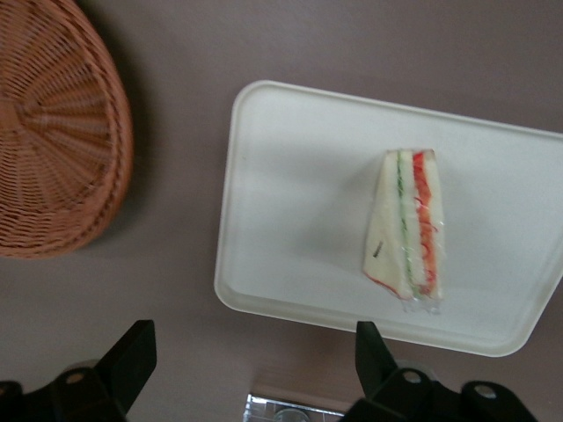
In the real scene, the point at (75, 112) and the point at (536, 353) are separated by 59.4 centimeters, point to point.
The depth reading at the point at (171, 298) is 43.3 centimeters.
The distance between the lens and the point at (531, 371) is 42.7 centimeters.
